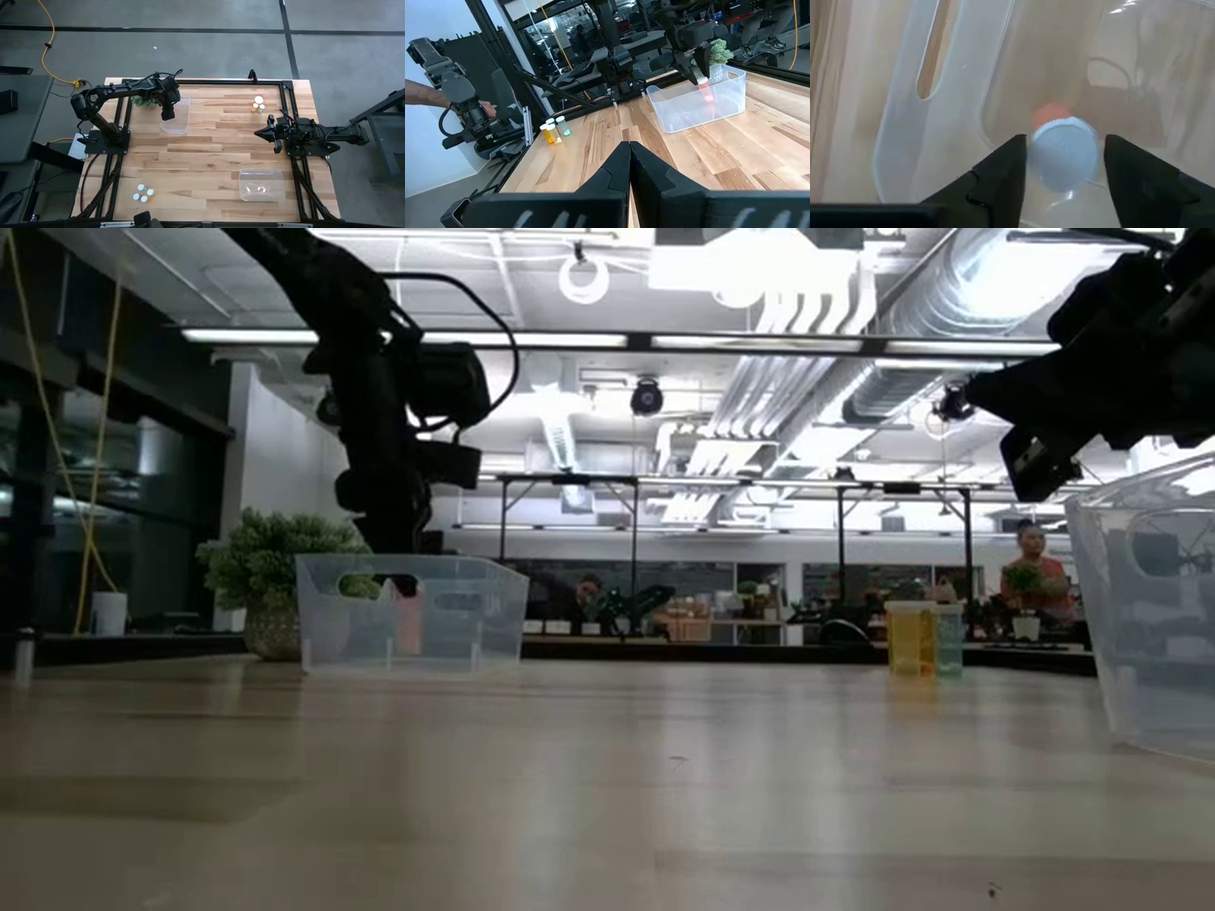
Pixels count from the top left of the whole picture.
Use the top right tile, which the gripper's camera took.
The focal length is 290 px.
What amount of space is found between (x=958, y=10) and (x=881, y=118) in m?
0.083

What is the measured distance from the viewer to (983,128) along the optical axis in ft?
0.581

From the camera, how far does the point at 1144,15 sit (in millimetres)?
150

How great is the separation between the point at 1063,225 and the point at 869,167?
12.9 cm

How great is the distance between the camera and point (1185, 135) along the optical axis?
0.156 metres

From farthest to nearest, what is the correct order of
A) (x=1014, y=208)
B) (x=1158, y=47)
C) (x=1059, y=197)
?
1. (x=1059, y=197)
2. (x=1158, y=47)
3. (x=1014, y=208)

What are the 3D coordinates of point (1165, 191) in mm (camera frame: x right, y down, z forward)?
(35, 18, 62)

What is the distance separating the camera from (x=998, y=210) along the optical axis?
0.065m

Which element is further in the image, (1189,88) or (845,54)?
(845,54)

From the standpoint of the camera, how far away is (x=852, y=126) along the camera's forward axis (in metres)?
0.193

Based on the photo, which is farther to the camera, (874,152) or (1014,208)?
(874,152)

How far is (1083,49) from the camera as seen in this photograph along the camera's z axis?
0.159 metres

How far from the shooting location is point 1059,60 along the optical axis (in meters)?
0.163

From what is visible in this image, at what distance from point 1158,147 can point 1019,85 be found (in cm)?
9.0

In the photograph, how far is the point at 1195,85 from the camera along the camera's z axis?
5.94 inches

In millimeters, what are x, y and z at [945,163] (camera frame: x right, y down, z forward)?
(-42, 30, 185)

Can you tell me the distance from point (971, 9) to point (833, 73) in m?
0.098

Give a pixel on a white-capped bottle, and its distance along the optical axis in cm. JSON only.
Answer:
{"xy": [1062, 148], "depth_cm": 10.4}
